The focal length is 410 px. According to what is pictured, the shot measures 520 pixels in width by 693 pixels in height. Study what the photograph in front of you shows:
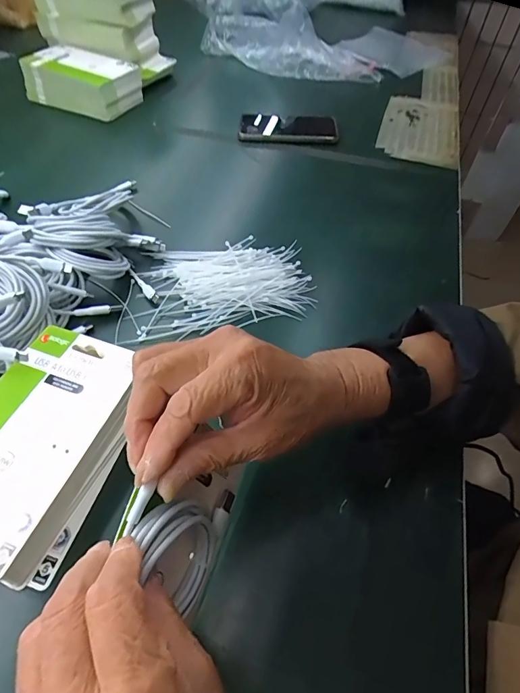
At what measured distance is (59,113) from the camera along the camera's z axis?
676 millimetres

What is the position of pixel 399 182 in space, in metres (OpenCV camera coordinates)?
(0.200, -0.236, 0.591)

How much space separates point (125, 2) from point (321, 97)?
0.341m

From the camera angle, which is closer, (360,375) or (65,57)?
(360,375)

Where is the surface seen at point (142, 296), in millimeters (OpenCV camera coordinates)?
(-127, -54, 445)

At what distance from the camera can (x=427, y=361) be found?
0.305 metres

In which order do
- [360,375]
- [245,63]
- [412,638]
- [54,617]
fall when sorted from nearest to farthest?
[54,617] < [360,375] < [412,638] < [245,63]

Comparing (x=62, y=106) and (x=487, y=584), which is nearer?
(x=487, y=584)

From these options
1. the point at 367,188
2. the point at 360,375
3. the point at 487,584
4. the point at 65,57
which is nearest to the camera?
the point at 360,375

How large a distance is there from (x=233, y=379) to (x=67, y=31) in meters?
0.748

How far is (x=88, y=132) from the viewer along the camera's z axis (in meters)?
0.682

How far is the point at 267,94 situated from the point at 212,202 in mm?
245

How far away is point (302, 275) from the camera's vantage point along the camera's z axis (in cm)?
46.3

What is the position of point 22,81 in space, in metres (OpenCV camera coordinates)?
(-0.382, -0.427, 0.662)

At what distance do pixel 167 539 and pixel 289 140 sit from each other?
0.583 metres

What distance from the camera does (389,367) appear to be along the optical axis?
0.959ft

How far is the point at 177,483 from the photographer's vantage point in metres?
0.226

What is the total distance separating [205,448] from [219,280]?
0.253 metres

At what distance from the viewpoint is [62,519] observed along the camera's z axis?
11.41 inches

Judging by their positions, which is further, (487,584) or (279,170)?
(279,170)

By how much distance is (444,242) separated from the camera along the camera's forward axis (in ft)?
1.769

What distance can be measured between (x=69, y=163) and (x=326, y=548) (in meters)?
0.721

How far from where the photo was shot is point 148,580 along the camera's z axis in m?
0.209
